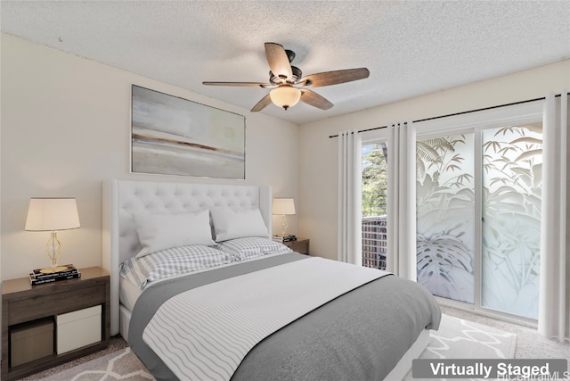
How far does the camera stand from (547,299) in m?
2.53

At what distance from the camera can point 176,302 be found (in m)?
1.76

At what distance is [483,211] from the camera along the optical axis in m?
3.11

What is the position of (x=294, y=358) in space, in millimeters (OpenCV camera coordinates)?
(40, 723, 1216)

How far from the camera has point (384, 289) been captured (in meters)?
1.99

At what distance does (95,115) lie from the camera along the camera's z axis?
8.61ft

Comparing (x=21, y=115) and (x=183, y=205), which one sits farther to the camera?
(x=183, y=205)

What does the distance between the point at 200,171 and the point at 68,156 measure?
1.27 meters

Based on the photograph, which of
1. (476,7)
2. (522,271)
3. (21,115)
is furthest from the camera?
(522,271)

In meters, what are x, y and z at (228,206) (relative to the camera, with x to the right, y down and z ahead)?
(-0.71, 0.20, 3.54)

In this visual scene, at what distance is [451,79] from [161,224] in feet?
10.7

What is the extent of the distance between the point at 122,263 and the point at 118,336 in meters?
0.62

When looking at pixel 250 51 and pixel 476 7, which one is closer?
pixel 476 7

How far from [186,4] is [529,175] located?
11.3 feet

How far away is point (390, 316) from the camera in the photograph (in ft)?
5.65

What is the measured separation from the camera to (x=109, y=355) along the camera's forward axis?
7.20ft

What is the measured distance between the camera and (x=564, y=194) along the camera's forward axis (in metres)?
2.44

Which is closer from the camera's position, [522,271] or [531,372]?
[531,372]

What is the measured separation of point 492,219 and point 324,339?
271 cm

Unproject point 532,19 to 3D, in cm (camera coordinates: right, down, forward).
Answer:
(170, -118, 194)

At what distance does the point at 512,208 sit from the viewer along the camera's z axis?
295 cm

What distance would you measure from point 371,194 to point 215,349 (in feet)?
10.5

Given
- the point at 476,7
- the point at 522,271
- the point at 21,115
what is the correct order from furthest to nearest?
the point at 522,271 > the point at 21,115 > the point at 476,7
